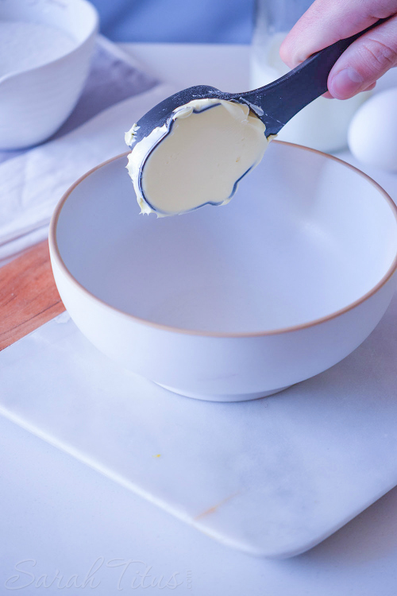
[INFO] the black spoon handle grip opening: 0.014 m
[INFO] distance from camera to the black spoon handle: 0.367 m
